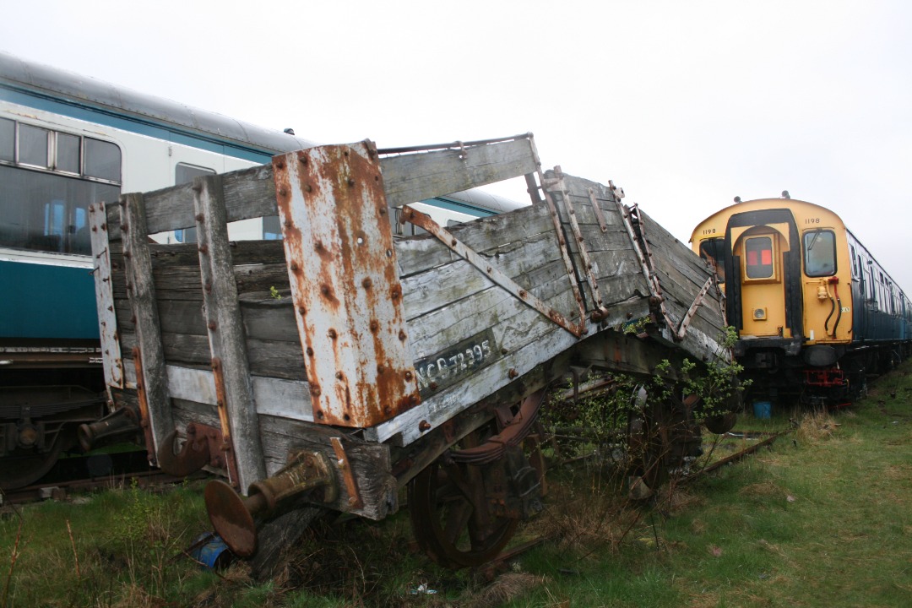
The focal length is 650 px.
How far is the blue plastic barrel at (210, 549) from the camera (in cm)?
384.8
